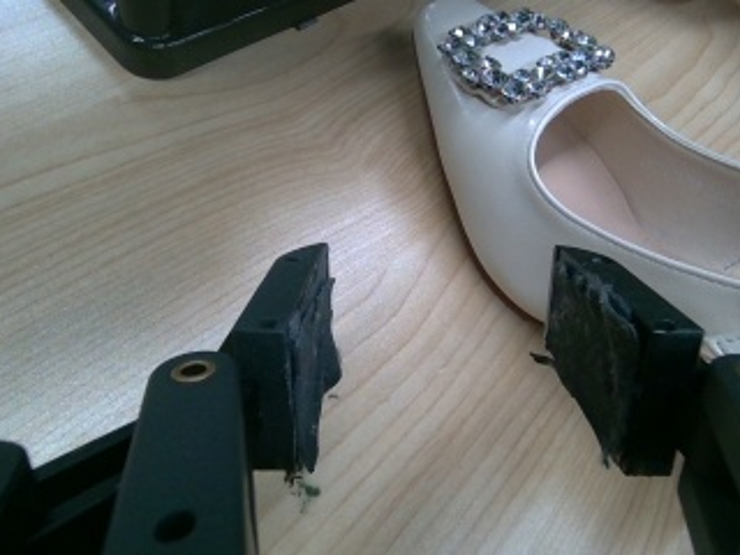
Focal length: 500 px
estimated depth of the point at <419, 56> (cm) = 18.1
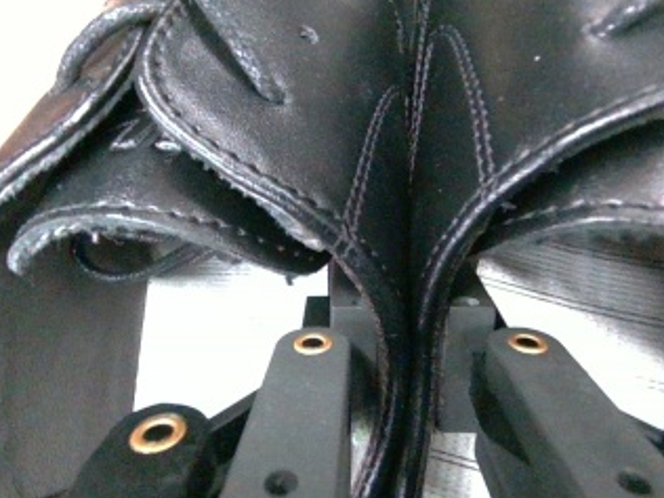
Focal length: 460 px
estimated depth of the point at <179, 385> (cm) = 21.3
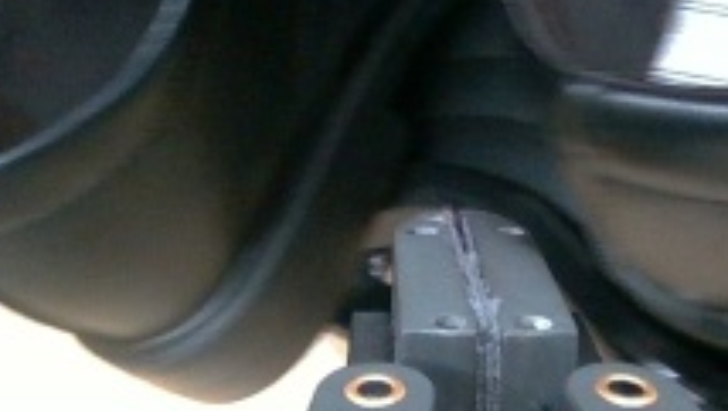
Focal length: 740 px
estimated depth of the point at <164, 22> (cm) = 14.2
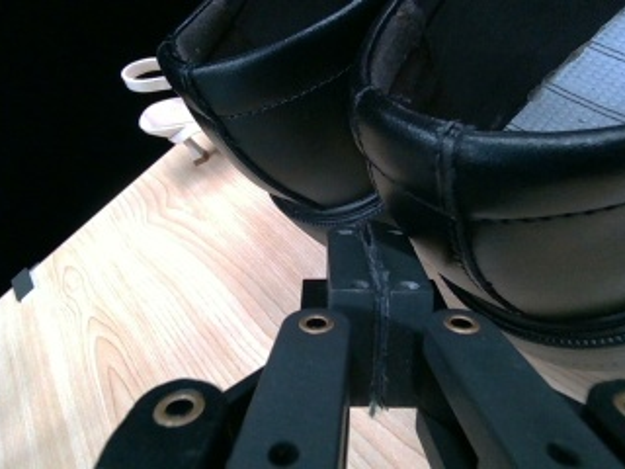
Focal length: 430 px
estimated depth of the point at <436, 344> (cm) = 6.6
